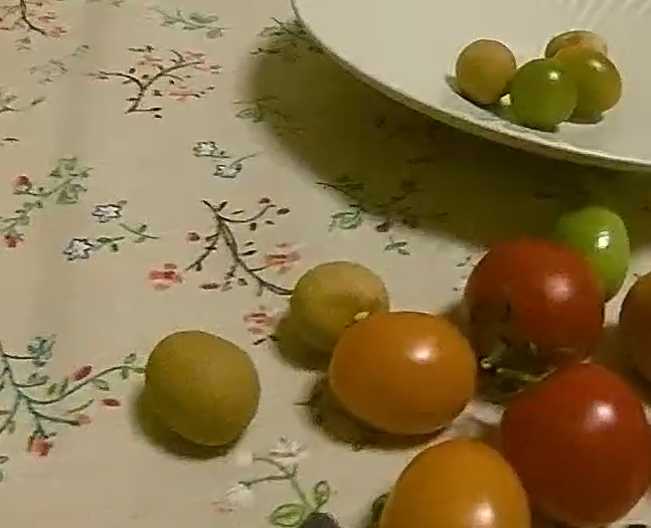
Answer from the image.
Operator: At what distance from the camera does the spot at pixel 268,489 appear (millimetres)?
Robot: 170 millimetres
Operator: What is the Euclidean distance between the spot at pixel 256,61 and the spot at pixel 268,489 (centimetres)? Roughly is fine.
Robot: 20 centimetres
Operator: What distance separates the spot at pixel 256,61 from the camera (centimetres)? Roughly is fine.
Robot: 32 centimetres
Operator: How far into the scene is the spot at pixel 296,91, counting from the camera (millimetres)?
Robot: 300 millimetres
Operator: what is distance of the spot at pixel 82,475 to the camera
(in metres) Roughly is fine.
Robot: 0.17 metres
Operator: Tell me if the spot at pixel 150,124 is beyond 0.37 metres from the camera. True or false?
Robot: False
